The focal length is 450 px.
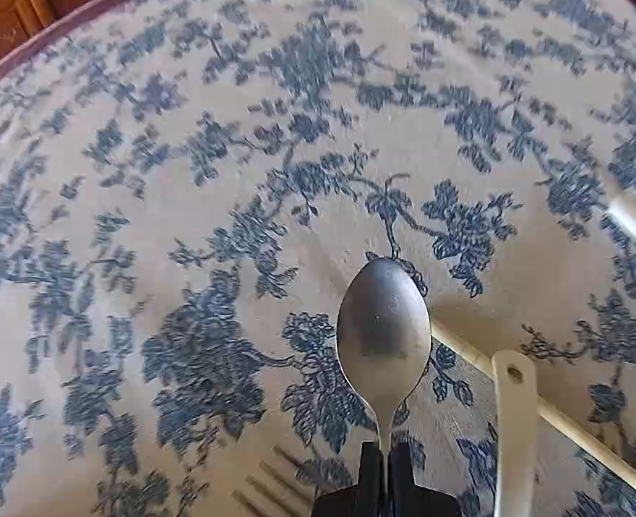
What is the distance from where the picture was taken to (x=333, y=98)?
0.235m

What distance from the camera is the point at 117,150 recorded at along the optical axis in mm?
249

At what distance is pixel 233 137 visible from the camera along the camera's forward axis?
231 millimetres

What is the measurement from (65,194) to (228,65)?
131 millimetres

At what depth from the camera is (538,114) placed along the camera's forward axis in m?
0.212

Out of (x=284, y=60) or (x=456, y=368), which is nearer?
(x=456, y=368)

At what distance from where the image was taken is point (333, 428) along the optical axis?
142mm

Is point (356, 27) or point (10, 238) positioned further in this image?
point (356, 27)

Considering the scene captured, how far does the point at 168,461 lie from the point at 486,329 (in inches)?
5.01

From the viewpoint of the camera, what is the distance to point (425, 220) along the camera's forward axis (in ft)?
0.598

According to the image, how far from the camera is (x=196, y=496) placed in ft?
0.448

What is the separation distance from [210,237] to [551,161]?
0.164 metres

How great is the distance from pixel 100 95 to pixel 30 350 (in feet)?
0.664

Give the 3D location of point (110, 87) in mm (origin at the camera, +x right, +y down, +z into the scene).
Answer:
(-162, -138, 300)

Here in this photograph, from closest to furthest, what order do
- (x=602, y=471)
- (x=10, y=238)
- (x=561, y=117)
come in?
1. (x=602, y=471)
2. (x=561, y=117)
3. (x=10, y=238)

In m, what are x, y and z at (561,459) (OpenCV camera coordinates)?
(0.081, 0.066, 0.122)

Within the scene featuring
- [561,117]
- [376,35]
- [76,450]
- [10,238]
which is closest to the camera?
[76,450]

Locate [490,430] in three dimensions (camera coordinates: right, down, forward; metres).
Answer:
(0.057, 0.057, 0.132)

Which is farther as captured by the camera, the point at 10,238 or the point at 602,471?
the point at 10,238

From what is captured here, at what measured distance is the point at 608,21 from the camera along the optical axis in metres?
0.277

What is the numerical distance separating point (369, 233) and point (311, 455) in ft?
0.299

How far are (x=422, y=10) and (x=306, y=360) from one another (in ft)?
0.892

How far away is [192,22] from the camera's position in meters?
0.335
